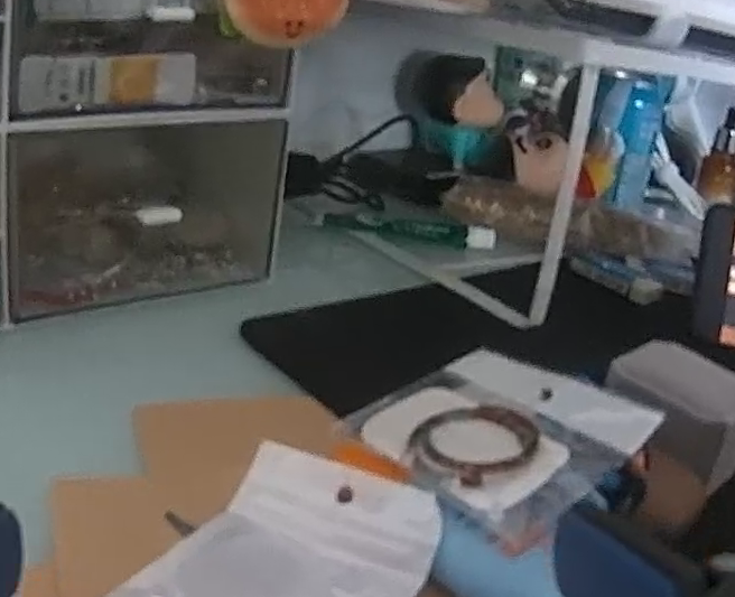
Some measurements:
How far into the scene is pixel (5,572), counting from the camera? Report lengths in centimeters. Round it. 12 centimeters
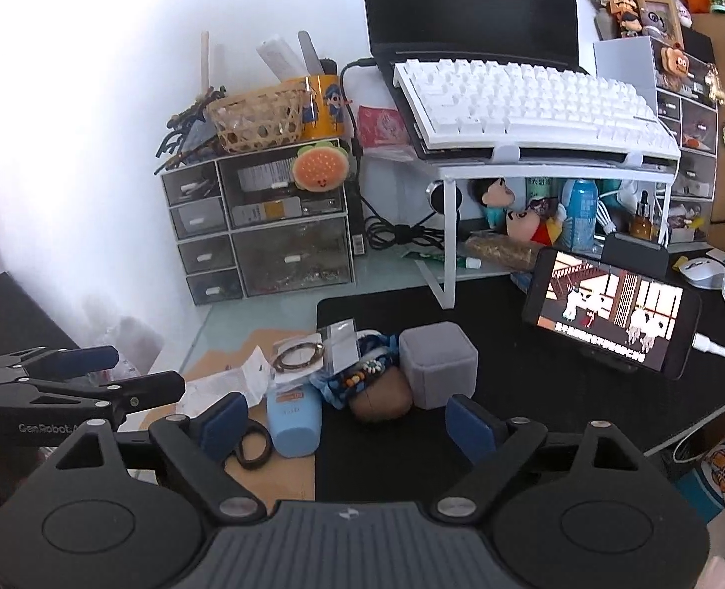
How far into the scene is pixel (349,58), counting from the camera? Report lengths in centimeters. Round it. 47 centimeters
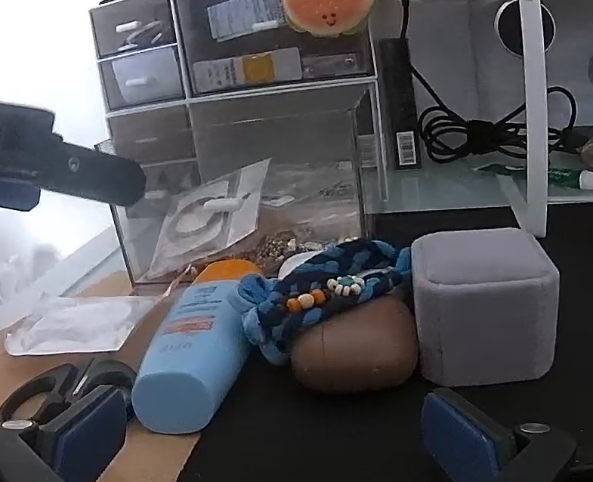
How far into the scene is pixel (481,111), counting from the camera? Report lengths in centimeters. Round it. 52 centimeters
